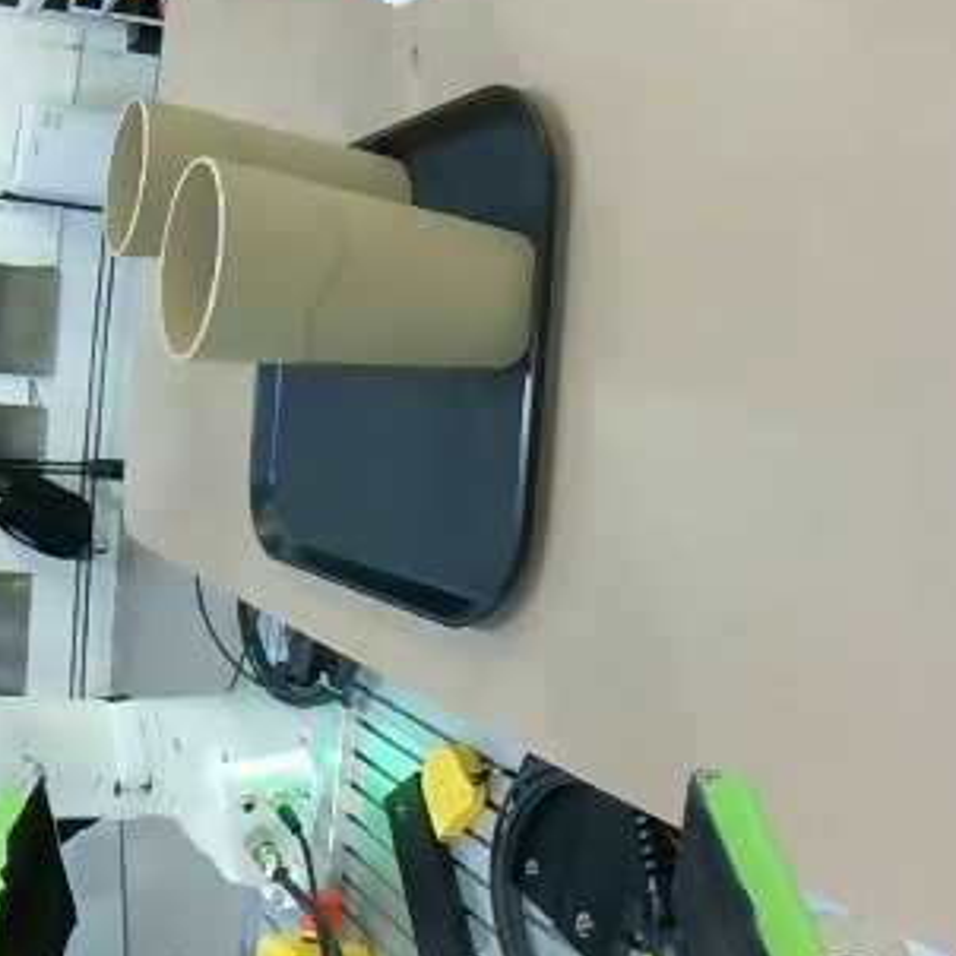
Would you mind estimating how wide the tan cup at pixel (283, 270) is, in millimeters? Around 71 mm across.
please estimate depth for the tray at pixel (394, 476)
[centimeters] Close to 63.5 cm.
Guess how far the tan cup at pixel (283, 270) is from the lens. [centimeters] Estimated at 44.6 cm.
